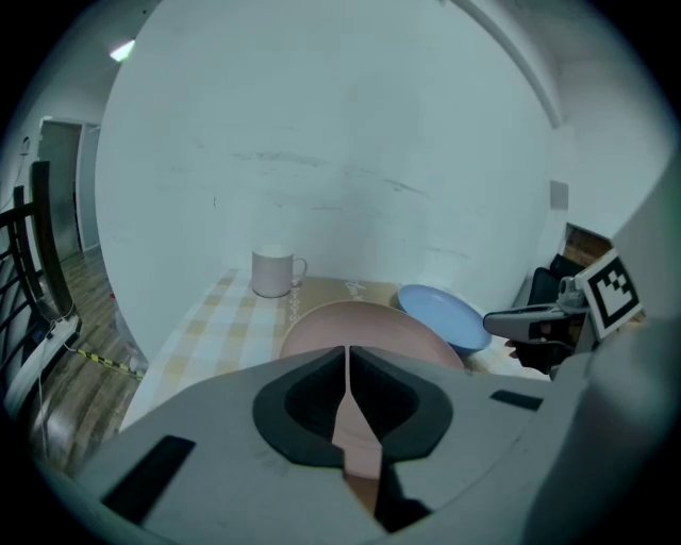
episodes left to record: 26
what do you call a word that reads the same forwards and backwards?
It's called a palindrome.
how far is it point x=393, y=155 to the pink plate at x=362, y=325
408 millimetres
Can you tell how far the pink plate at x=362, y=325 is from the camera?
272 millimetres
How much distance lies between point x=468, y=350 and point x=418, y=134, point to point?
530 millimetres
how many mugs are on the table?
There is one mug on the table.
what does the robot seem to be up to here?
Handling tableware on a table
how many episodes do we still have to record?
26 episodes
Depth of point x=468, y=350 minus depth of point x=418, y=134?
-94 millimetres
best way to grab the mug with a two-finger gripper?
Pinch the handle or the rim
